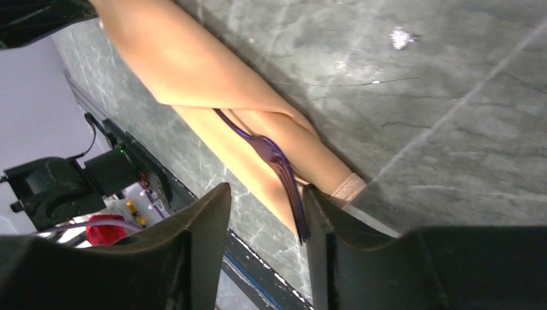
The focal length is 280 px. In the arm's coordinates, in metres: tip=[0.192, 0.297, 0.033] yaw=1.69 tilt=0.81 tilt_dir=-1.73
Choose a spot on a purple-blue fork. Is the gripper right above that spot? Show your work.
Purple-blue fork: pixel (268, 151)
Going straight down, the gripper lands at: (280, 179)
Error right in the picture ≈ -0.008 m
Error up in the picture ≈ 0.016 m
Picture right, in the arm's axes = (cos(yaw), sin(yaw)) = (cos(1.69), sin(1.69)) = (-0.119, 0.993)
Picture up, in the arm's axes = (-sin(yaw), cos(yaw)) = (-0.993, -0.119)
Move = error right × picture right + error up × picture up = -0.008 × (-0.119, 0.993) + 0.016 × (-0.993, -0.119) = (-0.015, -0.010) m
Goal = tip + move = (0.192, 0.297) + (-0.015, -0.010) = (0.177, 0.287) m
Distance to move = √((-0.015)² + (-0.010)²) = 0.018 m
Lined up (within 0.02 m)? 0.018 < 0.02, so yes
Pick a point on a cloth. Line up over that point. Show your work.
Cloth: pixel (196, 77)
Going straight down, the gripper lands at: (280, 179)
Error right in the picture ≈ -0.055 m
Error up in the picture ≈ 0.046 m
Picture right, in the arm's axes = (cos(yaw), sin(yaw)) = (cos(1.69), sin(1.69)) = (-0.119, 0.993)
Picture up, in the arm's axes = (-sin(yaw), cos(yaw)) = (-0.993, -0.119)
Move = error right × picture right + error up × picture up = -0.055 × (-0.119, 0.993) + 0.046 × (-0.993, -0.119) = (-0.039, -0.060) m
Goal = tip + move = (0.192, 0.297) + (-0.039, -0.060) = (0.153, 0.237) m
Distance to move = √((-0.039)² + (-0.060)²) = 0.072 m
Lined up before moving (within 0.02 m)? 0.072 ≥ 0.02, so no
